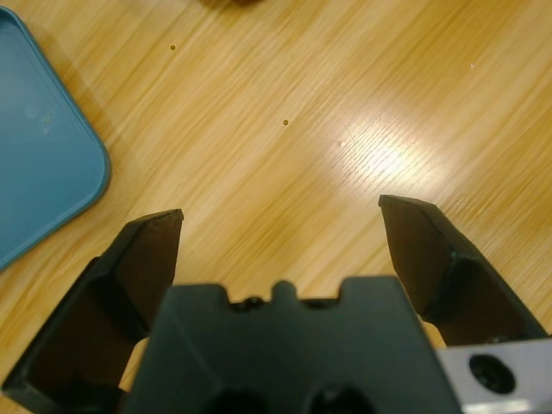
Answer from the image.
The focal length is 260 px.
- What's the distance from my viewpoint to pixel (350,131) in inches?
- ~7.7 inches
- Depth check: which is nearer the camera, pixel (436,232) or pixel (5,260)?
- pixel (436,232)
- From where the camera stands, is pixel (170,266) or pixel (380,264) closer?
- pixel (170,266)
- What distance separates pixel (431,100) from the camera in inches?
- ~7.6 inches
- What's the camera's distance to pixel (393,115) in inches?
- ~7.6 inches
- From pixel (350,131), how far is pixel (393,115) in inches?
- ~1.4 inches
